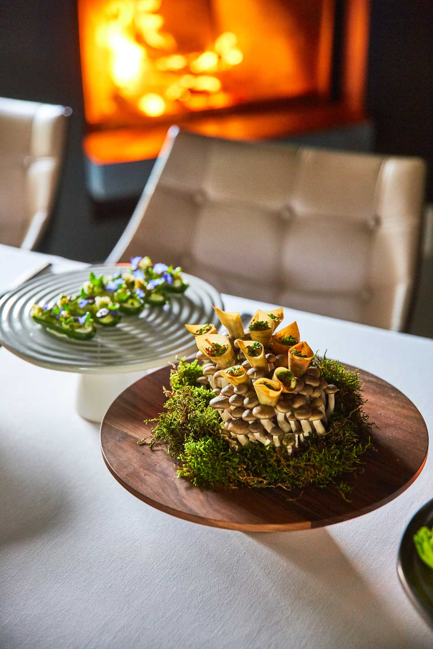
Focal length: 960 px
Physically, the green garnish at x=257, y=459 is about 19.6 centimetres in length.
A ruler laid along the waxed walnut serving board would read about 26.3 centimetres.
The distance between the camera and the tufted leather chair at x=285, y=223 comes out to 157.9 centimetres.
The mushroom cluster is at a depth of 79.4 centimetres.
